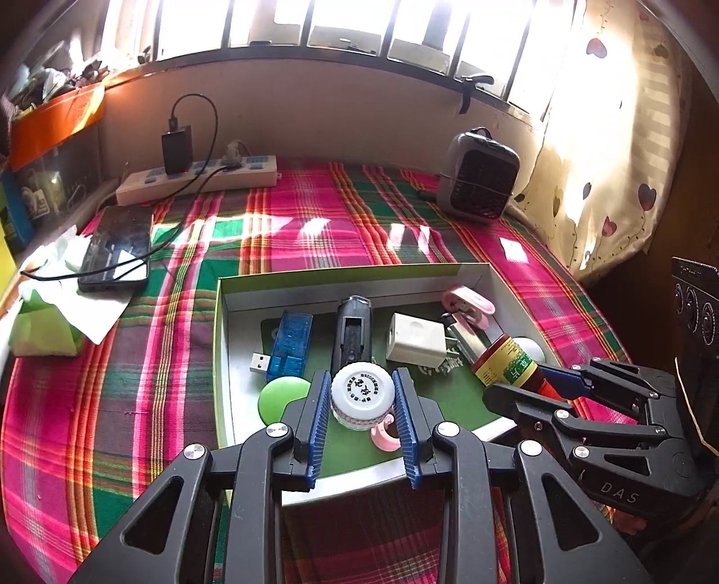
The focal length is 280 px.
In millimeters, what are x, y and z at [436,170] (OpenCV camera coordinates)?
(165, -288, 526)

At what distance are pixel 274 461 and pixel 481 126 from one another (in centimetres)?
64.0

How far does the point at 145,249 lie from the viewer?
0.214 metres

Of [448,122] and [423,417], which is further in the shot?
[448,122]

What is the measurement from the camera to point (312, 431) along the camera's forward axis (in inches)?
3.18

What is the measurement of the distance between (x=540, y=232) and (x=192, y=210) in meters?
0.616

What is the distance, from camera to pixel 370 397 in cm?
10.8

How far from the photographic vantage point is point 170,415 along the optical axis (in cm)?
13.7

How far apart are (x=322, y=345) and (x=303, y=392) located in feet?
0.205

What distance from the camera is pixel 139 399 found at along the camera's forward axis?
136 mm

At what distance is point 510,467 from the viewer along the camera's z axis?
2.45 inches

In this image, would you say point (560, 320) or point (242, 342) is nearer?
point (242, 342)

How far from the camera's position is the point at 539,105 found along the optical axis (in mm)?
423

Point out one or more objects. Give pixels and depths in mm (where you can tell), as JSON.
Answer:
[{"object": "white charger", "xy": [415, 344], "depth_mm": 187}, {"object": "power strip", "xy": [197, 178], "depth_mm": 308}, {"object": "phone", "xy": [117, 247]}, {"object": "small heater", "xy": [481, 178], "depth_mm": 344}, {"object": "green-rimmed box", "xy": [341, 274], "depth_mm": 208}, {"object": "small white-capped bottle", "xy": [361, 392], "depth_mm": 109}]

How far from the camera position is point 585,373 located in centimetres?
12.9

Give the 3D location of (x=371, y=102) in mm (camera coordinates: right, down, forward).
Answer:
(23, -365, 402)

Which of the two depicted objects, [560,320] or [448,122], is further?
[448,122]

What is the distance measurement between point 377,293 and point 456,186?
242mm
